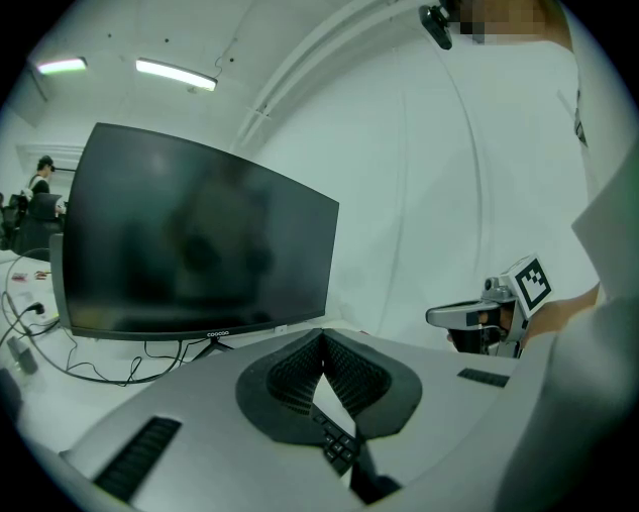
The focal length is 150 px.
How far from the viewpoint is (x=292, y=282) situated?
36.7 centimetres

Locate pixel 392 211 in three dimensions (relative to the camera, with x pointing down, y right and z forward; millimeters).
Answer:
(-186, 303, 587)

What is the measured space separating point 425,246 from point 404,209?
0.569ft

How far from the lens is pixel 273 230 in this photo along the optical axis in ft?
1.032

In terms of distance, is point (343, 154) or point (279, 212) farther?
point (343, 154)

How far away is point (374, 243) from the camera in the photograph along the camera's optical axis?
633mm

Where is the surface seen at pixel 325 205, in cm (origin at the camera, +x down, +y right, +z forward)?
(-14.2, 1.7, 41.4)

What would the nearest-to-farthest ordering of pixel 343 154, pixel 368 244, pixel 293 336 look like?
1. pixel 293 336
2. pixel 368 244
3. pixel 343 154

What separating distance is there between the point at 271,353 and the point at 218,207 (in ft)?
0.858

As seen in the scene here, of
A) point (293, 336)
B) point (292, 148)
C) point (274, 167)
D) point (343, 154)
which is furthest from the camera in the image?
point (274, 167)

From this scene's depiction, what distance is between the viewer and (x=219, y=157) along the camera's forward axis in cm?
21.6

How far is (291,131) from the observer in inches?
62.46

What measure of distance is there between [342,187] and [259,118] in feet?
7.426

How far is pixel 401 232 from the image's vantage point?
1.806 feet

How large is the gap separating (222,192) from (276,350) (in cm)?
27.3

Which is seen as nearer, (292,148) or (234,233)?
(234,233)

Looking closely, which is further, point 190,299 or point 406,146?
point 406,146

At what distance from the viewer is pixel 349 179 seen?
30.89 inches

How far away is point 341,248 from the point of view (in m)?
0.765

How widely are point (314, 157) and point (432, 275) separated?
114.7 centimetres

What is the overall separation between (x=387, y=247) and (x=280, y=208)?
454 millimetres

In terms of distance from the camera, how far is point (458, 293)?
37.5 cm

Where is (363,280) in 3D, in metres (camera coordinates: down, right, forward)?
(0.106, 0.194, 0.646)
